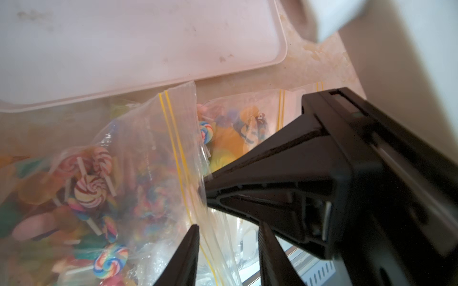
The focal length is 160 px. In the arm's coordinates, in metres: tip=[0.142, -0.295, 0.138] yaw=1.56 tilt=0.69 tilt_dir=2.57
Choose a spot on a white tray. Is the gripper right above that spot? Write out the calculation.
White tray: pixel (81, 50)
Where the gripper would land: (187, 190)
Offset right in the picture ≈ -0.118 m
Offset up in the picture ≈ 0.149 m
Picture right, in the arm's axes = (cos(yaw), sin(yaw)) = (cos(1.56), sin(1.56)) = (0.011, 1.000)
Picture up, in the arm's axes = (-sin(yaw), cos(yaw)) = (-1.000, 0.011)
Move = offset right × picture right + offset up × picture up = -0.118 × (0.011, 1.000) + 0.149 × (-1.000, 0.011) = (-0.150, -0.116) m
Goal = tip + move = (0.142, -0.295) + (-0.150, -0.116) = (-0.008, -0.411) m
Distance to move = √((-0.150)² + (-0.116)²) = 0.190 m
Lined up (within 0.02 m)? 0.190 ≥ 0.02, so no
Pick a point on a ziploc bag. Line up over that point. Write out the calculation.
Ziploc bag: pixel (101, 206)
Where the gripper would land: (187, 190)
Offset right in the picture ≈ -0.079 m
Offset up in the picture ≈ 0.003 m
Picture right, in the arm's axes = (cos(yaw), sin(yaw)) = (cos(1.56), sin(1.56)) = (0.011, 1.000)
Picture up, in the arm's axes = (-sin(yaw), cos(yaw)) = (-1.000, 0.011)
Move = offset right × picture right + offset up × picture up = -0.079 × (0.011, 1.000) + 0.003 × (-1.000, 0.011) = (-0.004, -0.079) m
Goal = tip + move = (0.142, -0.295) + (-0.004, -0.079) = (0.138, -0.374) m
Distance to move = √((-0.004)² + (-0.079)²) = 0.079 m
Lined up to begin with (within 0.02 m)? 0.079 ≥ 0.02, so no
